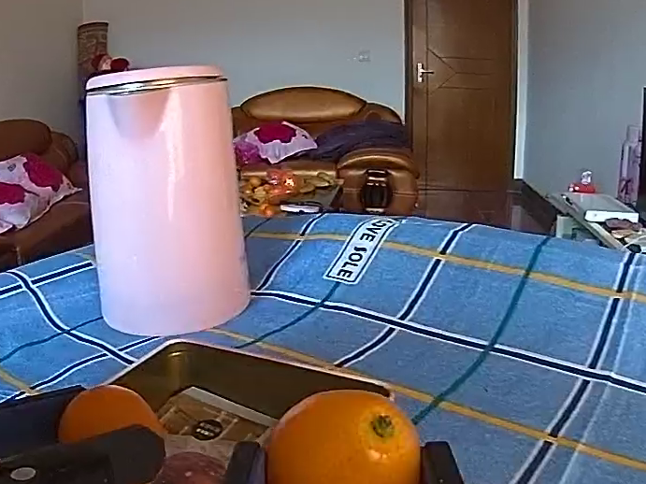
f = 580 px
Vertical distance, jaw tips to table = 11.4 cm
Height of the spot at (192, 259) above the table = 5.2 cm
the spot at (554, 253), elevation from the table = 5.3 cm
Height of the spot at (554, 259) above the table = 5.0 cm
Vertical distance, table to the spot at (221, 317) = 0.0 cm
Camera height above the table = 20.1 cm
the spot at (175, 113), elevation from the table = 17.0 cm
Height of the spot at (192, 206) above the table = 9.4 cm
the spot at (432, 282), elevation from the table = 2.3 cm
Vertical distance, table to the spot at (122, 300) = 2.1 cm
